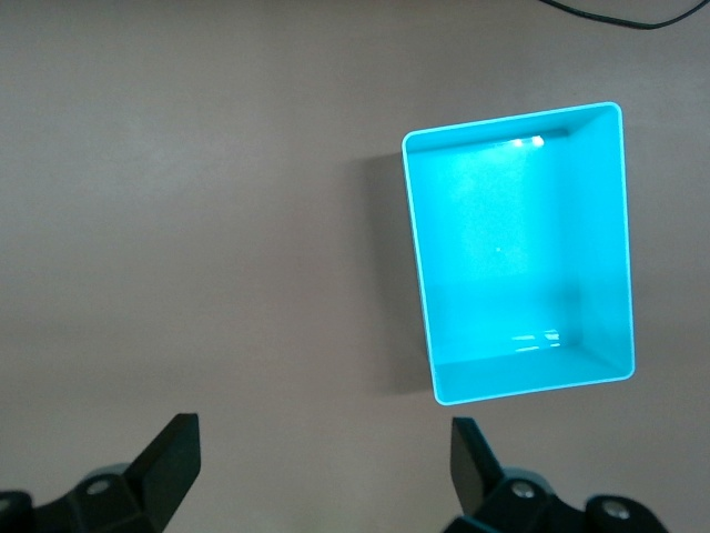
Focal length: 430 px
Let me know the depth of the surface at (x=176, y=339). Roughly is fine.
About 61cm

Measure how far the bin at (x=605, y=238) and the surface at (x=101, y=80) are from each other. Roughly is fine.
About 68cm

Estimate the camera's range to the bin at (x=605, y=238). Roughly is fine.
About 54cm

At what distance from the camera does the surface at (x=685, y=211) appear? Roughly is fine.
About 58cm

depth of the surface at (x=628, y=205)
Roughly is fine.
About 58cm

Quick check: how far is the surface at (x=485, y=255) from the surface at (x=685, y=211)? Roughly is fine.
About 28cm

